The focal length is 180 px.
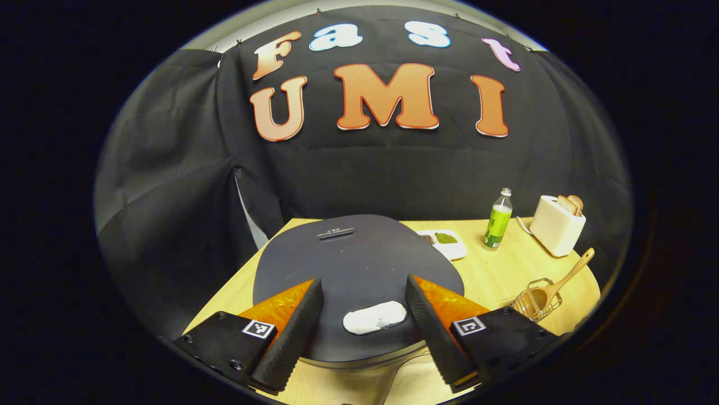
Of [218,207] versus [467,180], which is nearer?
[467,180]

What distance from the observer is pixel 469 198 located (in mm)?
612

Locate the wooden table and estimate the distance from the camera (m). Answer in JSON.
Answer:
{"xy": [505, 270], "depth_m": 0.300}

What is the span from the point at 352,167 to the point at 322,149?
14.3 centimetres

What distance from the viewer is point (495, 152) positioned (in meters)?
0.508

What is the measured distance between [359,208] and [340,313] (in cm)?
61.9

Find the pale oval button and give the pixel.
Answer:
(375, 317)

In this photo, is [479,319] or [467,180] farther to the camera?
[467,180]

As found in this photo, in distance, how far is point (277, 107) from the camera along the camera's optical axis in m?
0.599

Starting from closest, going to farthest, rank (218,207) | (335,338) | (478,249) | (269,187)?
1. (335,338)
2. (478,249)
3. (218,207)
4. (269,187)

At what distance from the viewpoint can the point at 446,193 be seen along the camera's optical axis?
625 mm

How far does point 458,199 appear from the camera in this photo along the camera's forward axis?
626mm

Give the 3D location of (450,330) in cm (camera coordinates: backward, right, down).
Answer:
(-6.4, 4.7, 7.5)

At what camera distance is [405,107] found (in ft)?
1.667

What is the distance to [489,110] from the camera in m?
0.444

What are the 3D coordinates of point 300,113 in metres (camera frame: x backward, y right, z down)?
(-0.595, -0.242, -0.412)

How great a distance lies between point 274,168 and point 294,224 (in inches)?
12.79

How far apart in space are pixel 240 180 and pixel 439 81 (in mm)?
1053

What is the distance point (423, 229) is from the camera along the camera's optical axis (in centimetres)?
56.0
